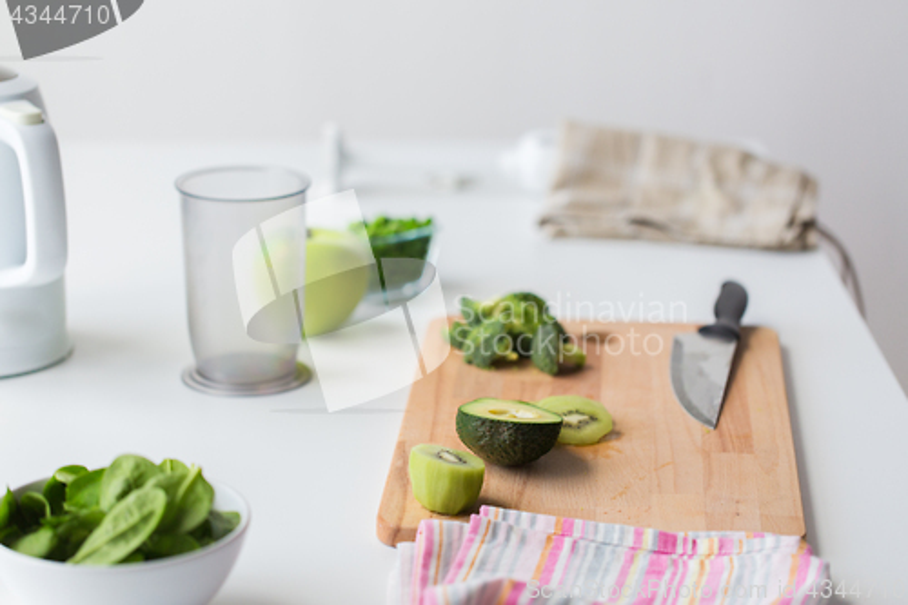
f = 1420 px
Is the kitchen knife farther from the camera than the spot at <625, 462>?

Yes

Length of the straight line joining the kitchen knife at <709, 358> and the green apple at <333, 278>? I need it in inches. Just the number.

12.8

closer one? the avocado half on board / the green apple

avocado half on board

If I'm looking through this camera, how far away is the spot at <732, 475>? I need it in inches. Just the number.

40.0

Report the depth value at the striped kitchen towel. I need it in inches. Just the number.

35.4

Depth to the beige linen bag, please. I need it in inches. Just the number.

63.5

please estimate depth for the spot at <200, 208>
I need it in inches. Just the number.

42.8

